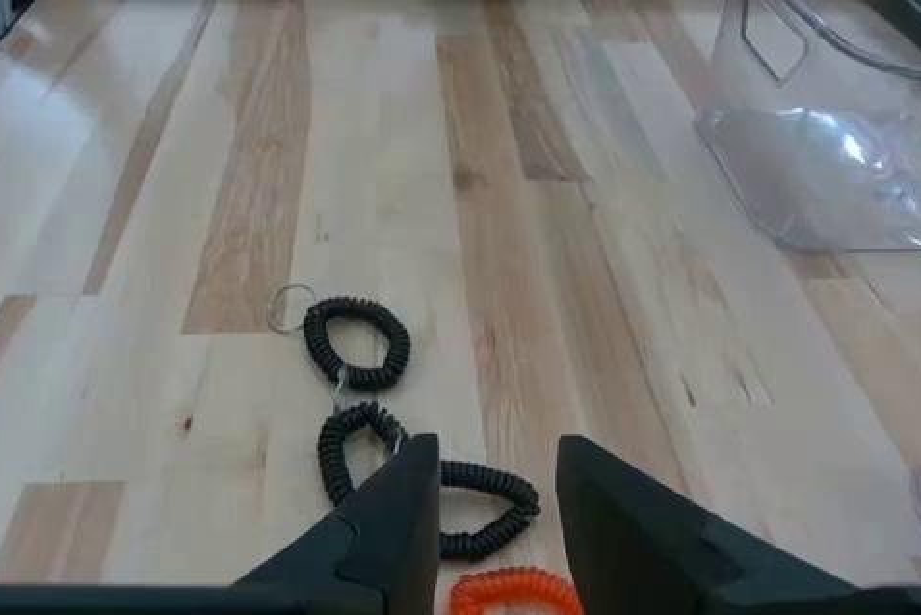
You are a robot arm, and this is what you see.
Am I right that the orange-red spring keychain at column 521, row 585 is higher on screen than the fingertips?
no
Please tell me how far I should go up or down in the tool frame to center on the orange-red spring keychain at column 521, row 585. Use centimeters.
down by 9.5
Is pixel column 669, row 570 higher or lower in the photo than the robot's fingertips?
lower
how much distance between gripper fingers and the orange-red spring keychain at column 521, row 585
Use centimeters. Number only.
12.3
